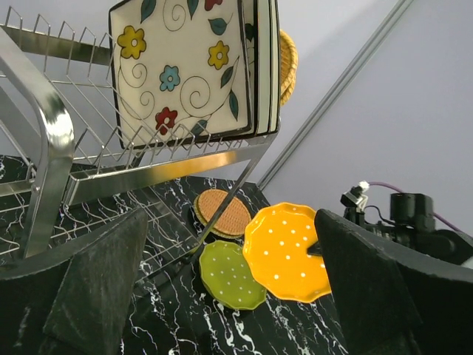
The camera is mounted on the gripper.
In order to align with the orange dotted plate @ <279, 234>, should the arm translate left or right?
Looks like right.

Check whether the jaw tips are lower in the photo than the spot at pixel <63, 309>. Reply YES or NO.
NO.

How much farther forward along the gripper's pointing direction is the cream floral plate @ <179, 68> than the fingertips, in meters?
Roughly 0.284 meters ahead of the tips.

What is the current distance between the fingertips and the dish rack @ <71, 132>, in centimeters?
The fingertips are 14.5 centimeters from the dish rack @ <71, 132>.

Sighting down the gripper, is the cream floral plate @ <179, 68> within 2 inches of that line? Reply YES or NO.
NO

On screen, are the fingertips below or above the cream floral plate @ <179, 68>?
In the picture, the fingertips are below the cream floral plate @ <179, 68>.

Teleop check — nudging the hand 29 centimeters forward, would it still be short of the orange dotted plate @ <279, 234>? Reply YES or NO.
NO

